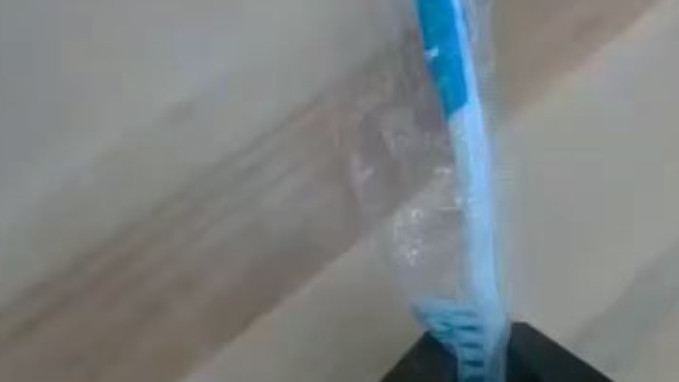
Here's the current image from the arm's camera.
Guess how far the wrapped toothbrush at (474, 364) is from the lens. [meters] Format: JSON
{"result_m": 0.098}
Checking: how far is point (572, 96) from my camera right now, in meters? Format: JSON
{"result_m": 0.133}
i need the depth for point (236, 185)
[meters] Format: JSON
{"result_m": 0.128}
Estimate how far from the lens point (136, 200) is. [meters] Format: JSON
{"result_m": 0.127}
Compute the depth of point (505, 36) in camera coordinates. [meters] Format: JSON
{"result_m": 0.136}
